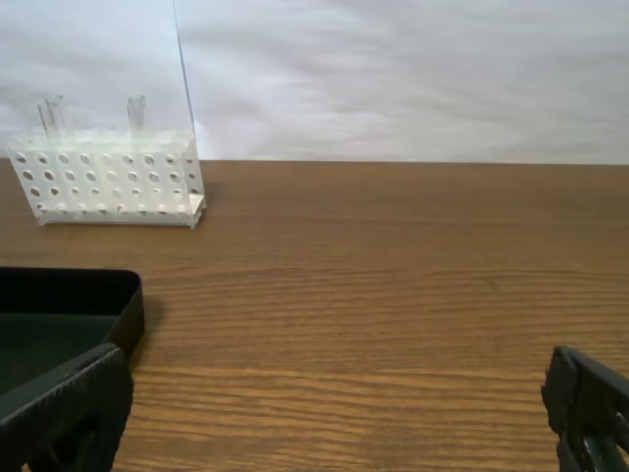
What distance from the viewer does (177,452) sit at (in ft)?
0.856

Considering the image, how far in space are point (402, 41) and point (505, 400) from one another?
43.8 centimetres

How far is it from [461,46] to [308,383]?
0.457 m

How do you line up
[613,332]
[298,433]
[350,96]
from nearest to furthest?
[298,433] → [613,332] → [350,96]

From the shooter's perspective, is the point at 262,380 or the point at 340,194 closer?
the point at 262,380

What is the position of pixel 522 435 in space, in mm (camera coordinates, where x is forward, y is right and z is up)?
(261, 131, -126)

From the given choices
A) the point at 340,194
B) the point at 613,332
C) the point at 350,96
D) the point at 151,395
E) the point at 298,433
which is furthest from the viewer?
the point at 350,96

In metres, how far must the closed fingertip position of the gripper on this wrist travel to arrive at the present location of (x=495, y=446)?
0.214

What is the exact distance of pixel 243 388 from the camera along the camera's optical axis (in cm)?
29.9

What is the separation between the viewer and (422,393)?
0.291m

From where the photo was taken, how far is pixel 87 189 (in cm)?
46.6

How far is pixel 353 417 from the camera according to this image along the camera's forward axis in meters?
0.277

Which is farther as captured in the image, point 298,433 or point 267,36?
point 267,36

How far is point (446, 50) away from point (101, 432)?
0.567 m

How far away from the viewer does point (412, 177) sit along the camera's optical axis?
1.897ft

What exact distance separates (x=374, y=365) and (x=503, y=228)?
248mm

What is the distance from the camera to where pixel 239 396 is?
0.963ft

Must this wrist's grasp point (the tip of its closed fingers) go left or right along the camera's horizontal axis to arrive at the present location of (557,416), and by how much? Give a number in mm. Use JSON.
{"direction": "right", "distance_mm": 47}

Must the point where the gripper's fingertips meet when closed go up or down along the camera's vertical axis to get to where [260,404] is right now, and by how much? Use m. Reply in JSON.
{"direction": "down", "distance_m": 0.081}

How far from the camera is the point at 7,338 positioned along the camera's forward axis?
0.342 meters

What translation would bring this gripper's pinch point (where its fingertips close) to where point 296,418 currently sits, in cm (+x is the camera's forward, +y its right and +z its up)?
(17.8, -1.7, -8.7)

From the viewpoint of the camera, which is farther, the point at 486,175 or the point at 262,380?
the point at 486,175

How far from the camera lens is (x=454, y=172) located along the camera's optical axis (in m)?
0.589

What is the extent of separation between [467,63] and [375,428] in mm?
468

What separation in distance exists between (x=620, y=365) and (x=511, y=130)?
0.377 metres

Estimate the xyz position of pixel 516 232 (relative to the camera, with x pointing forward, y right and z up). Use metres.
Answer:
(0.457, 0.222, 0.004)

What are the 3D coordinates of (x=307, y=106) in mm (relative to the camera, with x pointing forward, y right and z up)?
(586, -9, 175)
